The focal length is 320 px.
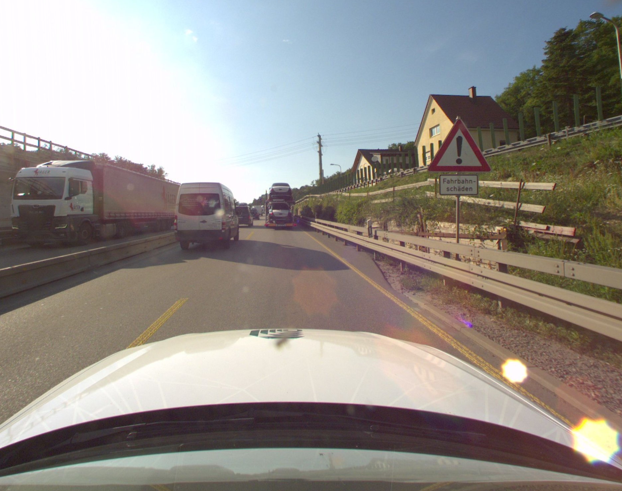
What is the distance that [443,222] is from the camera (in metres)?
10.1

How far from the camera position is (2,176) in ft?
52.0

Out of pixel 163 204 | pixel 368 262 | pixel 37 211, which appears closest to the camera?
pixel 368 262

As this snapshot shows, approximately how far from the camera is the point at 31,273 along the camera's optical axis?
19.6ft

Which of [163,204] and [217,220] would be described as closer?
[217,220]

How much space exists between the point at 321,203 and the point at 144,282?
23.5m

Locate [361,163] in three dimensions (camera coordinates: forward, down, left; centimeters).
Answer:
(5976, -1510, -896)

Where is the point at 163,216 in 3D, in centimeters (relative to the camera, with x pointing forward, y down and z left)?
(2380, -223, 1161)

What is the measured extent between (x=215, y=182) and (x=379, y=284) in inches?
275

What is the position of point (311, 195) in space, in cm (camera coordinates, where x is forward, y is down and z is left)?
(4244, -658, 19)

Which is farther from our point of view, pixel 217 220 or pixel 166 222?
pixel 166 222

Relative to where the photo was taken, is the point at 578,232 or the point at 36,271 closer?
the point at 36,271

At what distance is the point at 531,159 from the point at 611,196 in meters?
6.34

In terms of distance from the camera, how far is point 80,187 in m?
12.7

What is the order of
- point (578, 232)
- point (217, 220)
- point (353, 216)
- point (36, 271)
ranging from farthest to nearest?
point (353, 216) > point (217, 220) > point (578, 232) > point (36, 271)

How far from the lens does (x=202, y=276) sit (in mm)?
7343

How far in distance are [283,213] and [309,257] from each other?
567 inches

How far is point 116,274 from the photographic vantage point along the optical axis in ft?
25.1

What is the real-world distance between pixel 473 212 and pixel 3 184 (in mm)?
23918

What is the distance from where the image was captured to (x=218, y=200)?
36.2 feet

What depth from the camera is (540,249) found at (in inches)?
278

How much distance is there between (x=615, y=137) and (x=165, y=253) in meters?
15.5

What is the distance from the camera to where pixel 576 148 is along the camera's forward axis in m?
12.4
